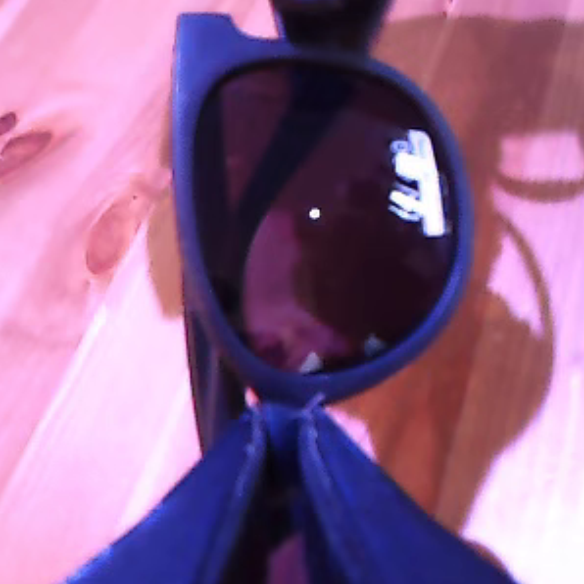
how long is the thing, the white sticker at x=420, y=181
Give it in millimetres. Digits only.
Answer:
15
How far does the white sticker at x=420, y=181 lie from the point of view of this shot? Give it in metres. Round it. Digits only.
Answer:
0.14
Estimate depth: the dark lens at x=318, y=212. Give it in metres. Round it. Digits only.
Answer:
0.14
